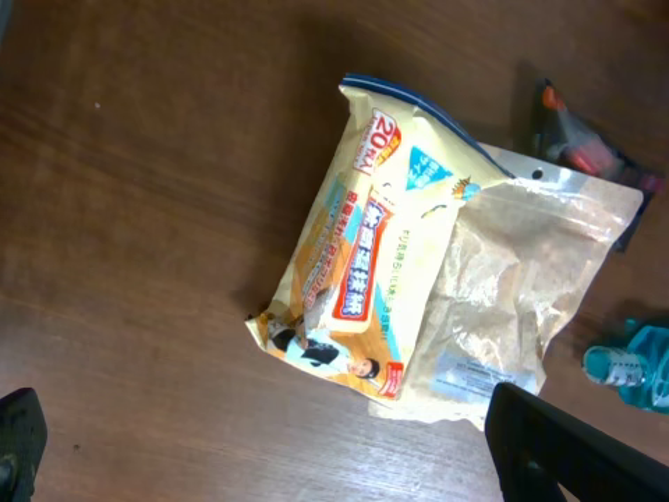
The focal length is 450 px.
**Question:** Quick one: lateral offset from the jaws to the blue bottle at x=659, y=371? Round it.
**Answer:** 32 cm right.

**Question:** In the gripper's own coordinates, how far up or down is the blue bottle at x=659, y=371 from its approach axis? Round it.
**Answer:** 18 cm down.

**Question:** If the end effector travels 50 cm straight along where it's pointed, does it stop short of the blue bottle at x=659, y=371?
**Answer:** Nope.

